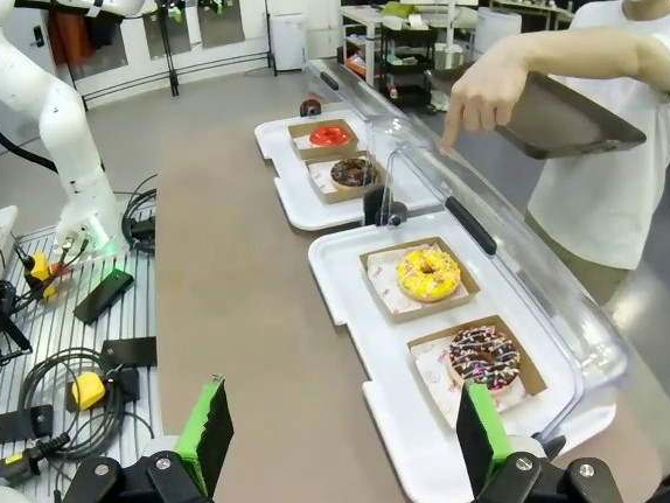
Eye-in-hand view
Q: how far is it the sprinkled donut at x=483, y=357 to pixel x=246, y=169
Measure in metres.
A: Approximately 0.650 metres.
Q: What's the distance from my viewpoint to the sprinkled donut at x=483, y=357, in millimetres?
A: I'd say 498 millimetres.
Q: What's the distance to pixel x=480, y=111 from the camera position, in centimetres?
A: About 40.2 centimetres.
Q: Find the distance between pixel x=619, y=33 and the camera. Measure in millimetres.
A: Pixel x=619, y=33 sits about 388 millimetres away.
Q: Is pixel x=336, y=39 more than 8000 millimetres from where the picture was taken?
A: Nope.
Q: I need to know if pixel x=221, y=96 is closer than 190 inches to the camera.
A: Yep.
